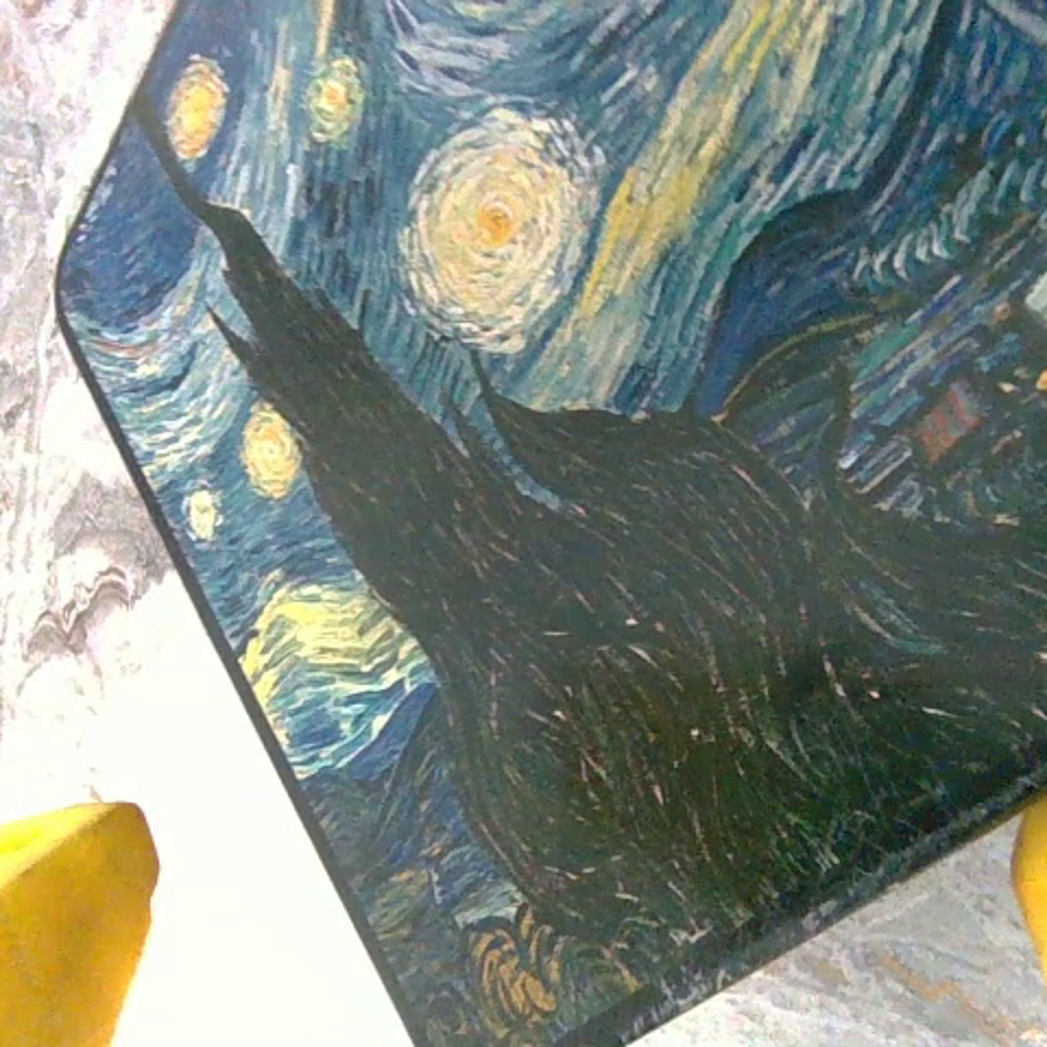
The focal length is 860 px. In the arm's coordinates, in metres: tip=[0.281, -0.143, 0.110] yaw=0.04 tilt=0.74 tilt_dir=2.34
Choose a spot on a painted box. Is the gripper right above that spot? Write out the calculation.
Painted box: at (622, 548)
Going straight down, the gripper lands at: (621, 815)
Offset right in the image: about 0.001 m
Offset up in the image: about 0.032 m
Image right, in the arm's axes = (cos(yaw), sin(yaw)) = (cos(0.04), sin(0.04)) = (0.999, 0.040)
Image up, in the arm's axes = (-sin(yaw), cos(yaw)) = (-0.040, 0.999)
Move = offset right * image right + offset up * image up = 0.001 * (0.999, 0.040) + 0.032 * (-0.040, 0.999) = (0.000, 0.032) m
Goal = tip + move = (0.281, -0.143) + (0.000, 0.032) = (0.281, -0.111) m
Distance to move = sqrt(0.000^2 + 0.032^2) = 0.032 m
Lined up (within 0.02 m)? 0.032 >= 0.02, so no
